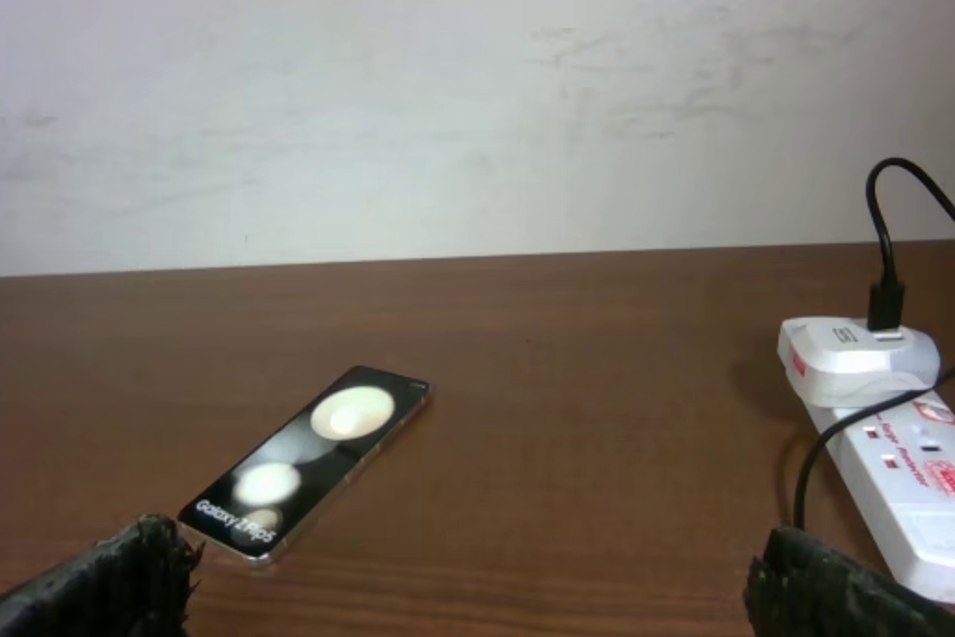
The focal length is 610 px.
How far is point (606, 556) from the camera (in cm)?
29.3
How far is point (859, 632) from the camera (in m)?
0.070
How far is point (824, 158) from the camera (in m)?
0.540
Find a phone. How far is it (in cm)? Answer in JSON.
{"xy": [251, 509], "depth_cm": 33.6}
